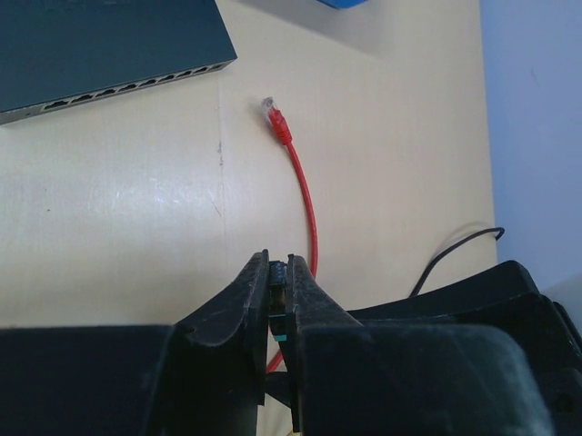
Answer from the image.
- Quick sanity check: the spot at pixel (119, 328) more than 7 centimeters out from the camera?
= Nope.
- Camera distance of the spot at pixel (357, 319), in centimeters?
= 17.4
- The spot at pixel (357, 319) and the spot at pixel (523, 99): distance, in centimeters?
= 65.3
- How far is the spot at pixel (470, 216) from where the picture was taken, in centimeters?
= 60.8
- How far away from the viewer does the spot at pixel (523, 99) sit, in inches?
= 24.8
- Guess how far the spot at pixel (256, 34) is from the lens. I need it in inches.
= 12.4
